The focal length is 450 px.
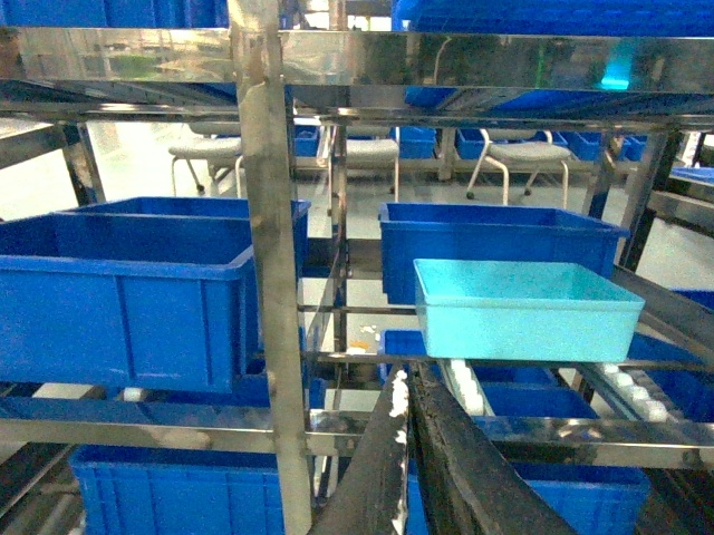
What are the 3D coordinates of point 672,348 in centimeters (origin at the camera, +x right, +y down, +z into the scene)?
(57.2, 13.6, 83.6)

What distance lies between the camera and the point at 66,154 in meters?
1.136

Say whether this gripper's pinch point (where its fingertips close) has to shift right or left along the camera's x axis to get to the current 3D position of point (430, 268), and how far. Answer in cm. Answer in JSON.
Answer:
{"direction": "right", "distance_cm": 11.7}

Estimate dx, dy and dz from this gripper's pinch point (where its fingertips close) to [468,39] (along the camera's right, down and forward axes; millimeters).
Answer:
(65, -196, 228)

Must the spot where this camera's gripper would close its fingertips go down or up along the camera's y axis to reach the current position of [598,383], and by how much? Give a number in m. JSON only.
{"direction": "down", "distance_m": 0.141}

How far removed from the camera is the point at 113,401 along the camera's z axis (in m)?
0.556

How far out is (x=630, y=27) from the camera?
1.147ft

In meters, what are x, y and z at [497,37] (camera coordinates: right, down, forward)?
(0.096, -0.176, 0.328)

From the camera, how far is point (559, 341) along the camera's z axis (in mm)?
674

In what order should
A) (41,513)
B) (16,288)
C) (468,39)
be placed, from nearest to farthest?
(468,39) < (16,288) < (41,513)

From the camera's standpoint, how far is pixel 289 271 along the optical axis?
16.60 inches

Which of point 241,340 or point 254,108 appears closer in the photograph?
point 254,108

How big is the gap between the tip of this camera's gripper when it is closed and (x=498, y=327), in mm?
599

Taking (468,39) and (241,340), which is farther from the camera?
(241,340)

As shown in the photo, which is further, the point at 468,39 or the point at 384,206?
the point at 384,206

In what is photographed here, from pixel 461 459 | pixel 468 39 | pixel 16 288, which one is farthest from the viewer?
pixel 16 288

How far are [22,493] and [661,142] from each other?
1.634 meters

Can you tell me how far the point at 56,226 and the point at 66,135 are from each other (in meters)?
0.353

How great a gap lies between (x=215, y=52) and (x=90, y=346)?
0.403 metres

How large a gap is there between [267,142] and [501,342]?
47.2cm

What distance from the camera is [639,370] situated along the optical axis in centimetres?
77.4

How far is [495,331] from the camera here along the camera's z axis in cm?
67.1

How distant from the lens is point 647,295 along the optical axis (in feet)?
3.124

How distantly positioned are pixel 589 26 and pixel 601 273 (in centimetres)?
66.8

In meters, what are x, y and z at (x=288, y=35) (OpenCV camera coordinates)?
(-0.057, -0.176, 0.326)

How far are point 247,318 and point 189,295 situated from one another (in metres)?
0.094

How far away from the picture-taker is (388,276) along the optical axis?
3.047 ft
